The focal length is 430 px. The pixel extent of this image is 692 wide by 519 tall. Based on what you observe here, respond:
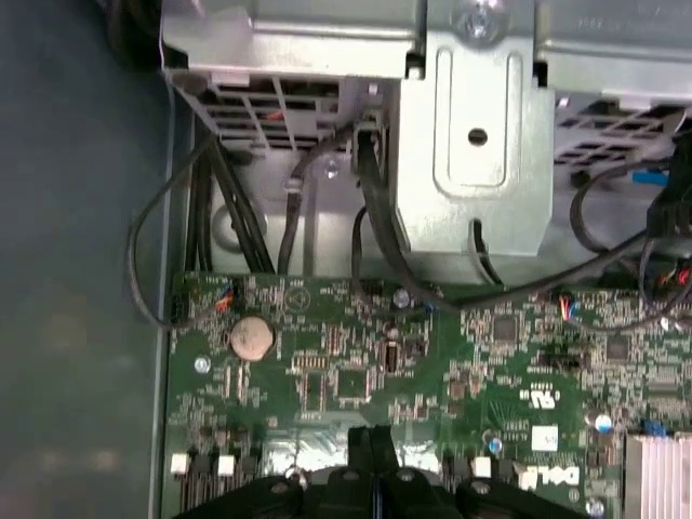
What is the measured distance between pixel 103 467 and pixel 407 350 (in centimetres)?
13.4

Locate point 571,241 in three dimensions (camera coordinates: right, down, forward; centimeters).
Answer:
(12.1, -1.3, 22.8)

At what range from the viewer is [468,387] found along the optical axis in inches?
8.30

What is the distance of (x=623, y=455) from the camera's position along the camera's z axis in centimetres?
21.3

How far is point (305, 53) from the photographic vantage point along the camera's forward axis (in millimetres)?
131

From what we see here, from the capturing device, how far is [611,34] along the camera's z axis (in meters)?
0.132

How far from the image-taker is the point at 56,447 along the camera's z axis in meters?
0.127

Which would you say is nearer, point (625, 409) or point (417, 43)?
point (417, 43)

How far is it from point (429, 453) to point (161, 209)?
17.2cm

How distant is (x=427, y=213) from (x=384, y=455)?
0.074 meters

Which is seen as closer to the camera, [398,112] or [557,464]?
[398,112]

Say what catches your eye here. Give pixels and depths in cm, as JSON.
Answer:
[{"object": "metal drive cage", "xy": [476, 142], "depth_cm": 13.0}]

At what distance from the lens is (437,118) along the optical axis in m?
0.130

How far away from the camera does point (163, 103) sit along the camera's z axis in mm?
191

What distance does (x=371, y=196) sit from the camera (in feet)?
0.455

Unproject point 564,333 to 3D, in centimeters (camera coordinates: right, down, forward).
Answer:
(11.0, 3.4, 21.3)

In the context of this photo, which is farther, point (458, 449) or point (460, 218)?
point (458, 449)

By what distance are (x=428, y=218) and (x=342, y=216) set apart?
100 millimetres
